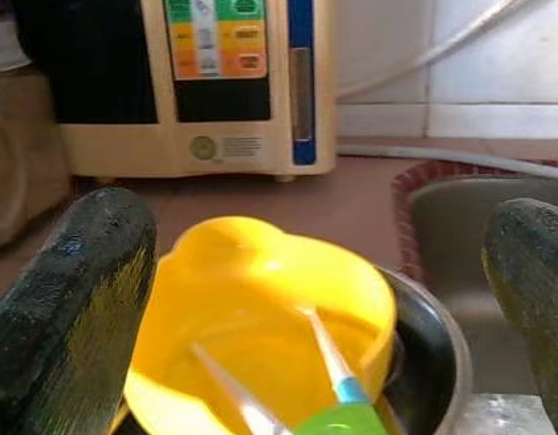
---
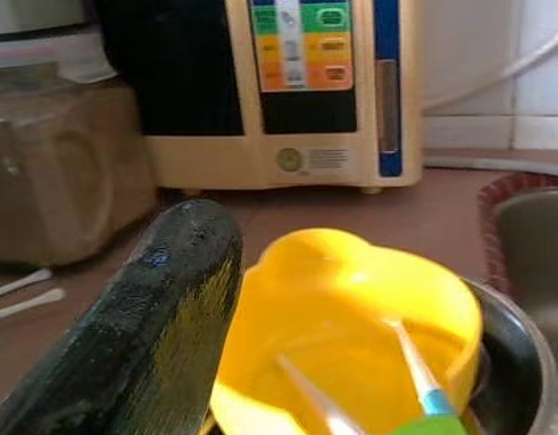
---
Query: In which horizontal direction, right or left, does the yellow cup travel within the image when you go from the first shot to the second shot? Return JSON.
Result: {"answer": "right"}
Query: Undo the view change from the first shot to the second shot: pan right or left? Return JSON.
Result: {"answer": "right"}
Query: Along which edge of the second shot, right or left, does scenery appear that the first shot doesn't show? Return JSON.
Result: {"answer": "left"}
